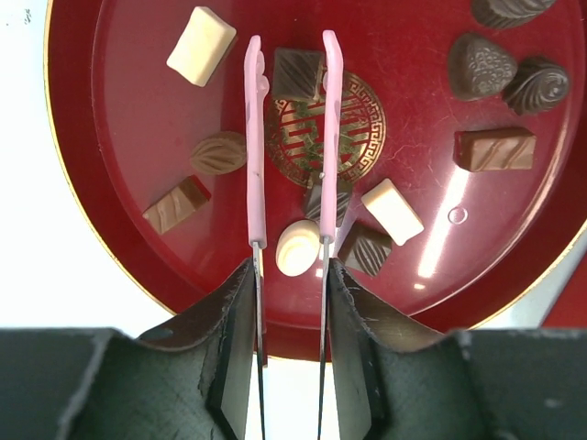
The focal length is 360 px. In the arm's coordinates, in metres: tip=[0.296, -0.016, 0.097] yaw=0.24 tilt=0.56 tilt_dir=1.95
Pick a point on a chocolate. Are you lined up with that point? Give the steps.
Chocolate: pixel (481, 68)
Spot straight below the gripper: (303, 215)
Error right in the picture ≈ 0.090 m
Error up in the picture ≈ 0.080 m
Picture right, in the arm's axes = (cos(yaw), sin(yaw)) = (cos(0.24), sin(0.24)) = (0.971, 0.238)
Picture up, in the arm's axes = (-sin(yaw), cos(yaw)) = (-0.238, 0.971)
Move = error right * picture right + error up * picture up = 0.090 * (0.971, 0.238) + 0.080 * (-0.238, 0.971) = (0.068, 0.099) m
Goal = tip + move = (0.296, -0.016) + (0.068, 0.099) = (0.364, 0.083) m
Length of the move = sqrt(0.068^2 + 0.099^2) = 0.120 m
Lined up (within 0.02 m)? 0.120 >= 0.02, so no
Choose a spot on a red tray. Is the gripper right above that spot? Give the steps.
Red tray: pixel (131, 119)
Spot straight below the gripper: (303, 215)
Error right in the picture ≈ -0.105 m
Error up in the picture ≈ 0.056 m
Picture right, in the arm's axes = (cos(yaw), sin(yaw)) = (cos(0.24), sin(0.24)) = (0.971, 0.238)
Picture up, in the arm's axes = (-sin(yaw), cos(yaw)) = (-0.238, 0.971)
Move = error right * picture right + error up * picture up = -0.105 * (0.971, 0.238) + 0.056 * (-0.238, 0.971) = (-0.115, 0.029) m
Goal = tip + move = (0.296, -0.016) + (-0.115, 0.029) = (0.181, 0.013) m
Length of the move = sqrt((-0.115)^2 + 0.029^2) = 0.119 m
Lined up (within 0.02 m)? 0.119 >= 0.02, so no
